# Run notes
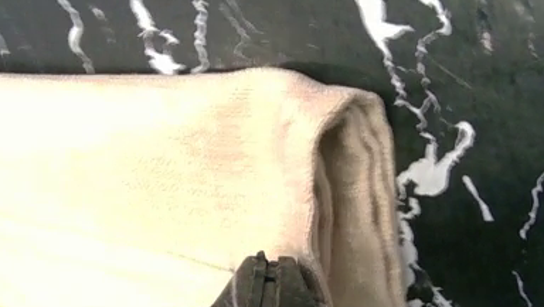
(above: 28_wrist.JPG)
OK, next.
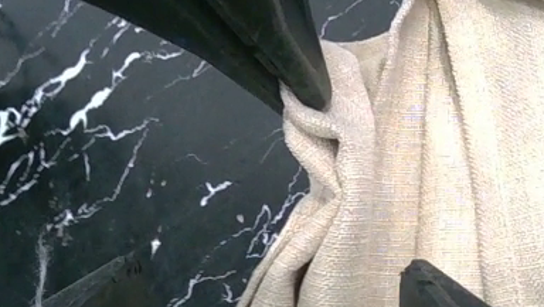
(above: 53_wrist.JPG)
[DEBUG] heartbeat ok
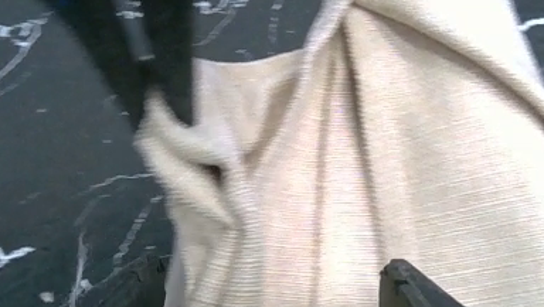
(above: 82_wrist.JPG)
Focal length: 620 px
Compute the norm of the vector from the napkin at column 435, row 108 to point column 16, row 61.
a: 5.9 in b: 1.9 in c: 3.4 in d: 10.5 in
a

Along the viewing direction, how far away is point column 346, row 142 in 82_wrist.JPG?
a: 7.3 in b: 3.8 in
a

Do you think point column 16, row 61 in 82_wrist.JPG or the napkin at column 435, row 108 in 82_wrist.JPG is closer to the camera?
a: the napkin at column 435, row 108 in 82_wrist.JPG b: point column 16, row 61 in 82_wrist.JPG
a

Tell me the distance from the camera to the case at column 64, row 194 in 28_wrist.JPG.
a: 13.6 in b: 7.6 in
b

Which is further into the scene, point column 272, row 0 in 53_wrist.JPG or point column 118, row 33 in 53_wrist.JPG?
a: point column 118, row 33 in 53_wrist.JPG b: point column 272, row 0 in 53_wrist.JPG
a

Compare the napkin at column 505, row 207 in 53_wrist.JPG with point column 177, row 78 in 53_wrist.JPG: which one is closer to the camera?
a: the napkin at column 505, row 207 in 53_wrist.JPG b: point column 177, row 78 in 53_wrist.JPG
a

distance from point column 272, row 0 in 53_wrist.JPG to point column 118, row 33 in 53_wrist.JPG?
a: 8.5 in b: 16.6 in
a

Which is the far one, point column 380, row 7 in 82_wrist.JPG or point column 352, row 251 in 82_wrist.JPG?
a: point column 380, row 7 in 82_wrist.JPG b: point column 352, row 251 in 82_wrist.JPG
a

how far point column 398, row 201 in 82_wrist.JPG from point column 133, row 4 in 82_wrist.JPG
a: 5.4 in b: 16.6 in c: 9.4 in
a

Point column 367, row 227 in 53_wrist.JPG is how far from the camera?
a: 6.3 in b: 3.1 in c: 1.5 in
a

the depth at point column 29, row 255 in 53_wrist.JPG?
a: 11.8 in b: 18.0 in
a

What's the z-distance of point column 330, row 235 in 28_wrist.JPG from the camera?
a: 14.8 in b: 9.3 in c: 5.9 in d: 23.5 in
c

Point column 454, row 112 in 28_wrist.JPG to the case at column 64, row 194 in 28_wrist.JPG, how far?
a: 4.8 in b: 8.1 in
a

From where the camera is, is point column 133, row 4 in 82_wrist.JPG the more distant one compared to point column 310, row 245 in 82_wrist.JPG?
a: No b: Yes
b

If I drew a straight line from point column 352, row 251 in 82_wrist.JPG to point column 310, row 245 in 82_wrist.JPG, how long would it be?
0.5 in.

